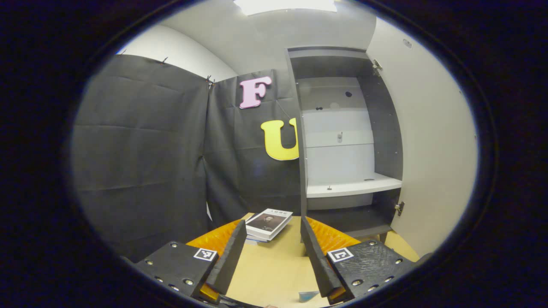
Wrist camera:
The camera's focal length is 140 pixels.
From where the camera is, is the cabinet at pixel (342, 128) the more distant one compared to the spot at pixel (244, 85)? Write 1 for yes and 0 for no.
0
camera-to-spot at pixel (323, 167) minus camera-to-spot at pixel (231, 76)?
-0.718 metres.
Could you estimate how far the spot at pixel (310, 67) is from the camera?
0.248 metres.
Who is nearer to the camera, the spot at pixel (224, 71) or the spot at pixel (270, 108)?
The spot at pixel (270, 108).
